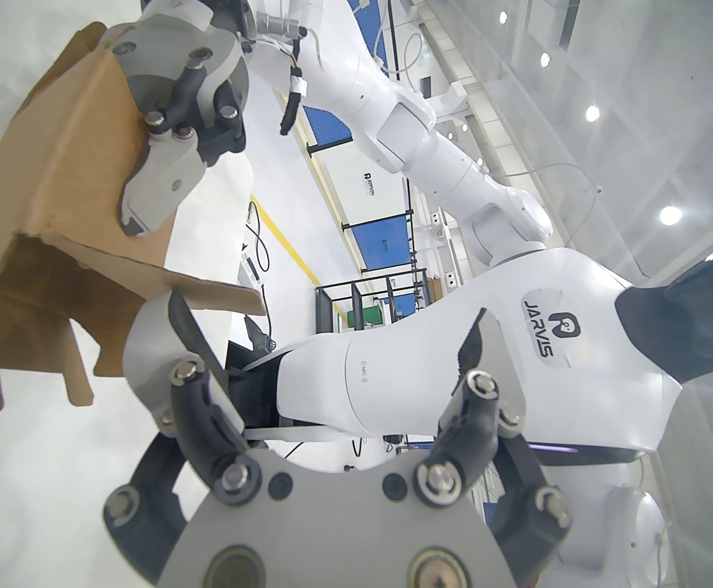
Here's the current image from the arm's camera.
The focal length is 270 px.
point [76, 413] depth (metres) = 0.213
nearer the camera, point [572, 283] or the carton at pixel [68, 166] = carton at pixel [68, 166]
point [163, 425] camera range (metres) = 0.078
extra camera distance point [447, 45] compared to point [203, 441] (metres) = 4.403
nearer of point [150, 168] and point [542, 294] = point [150, 168]
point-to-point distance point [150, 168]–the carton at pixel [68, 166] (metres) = 0.036
